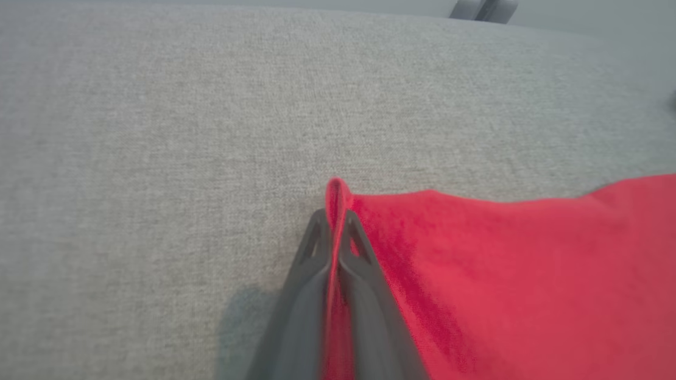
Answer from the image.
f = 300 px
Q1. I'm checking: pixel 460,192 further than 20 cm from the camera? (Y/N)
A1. N.

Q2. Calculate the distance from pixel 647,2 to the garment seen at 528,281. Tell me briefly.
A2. Pixel 647,2 and the garment seen at 528,281 are 76 cm apart.

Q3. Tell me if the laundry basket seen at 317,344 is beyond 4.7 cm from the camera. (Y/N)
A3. I don't see any laundry basket in this image.

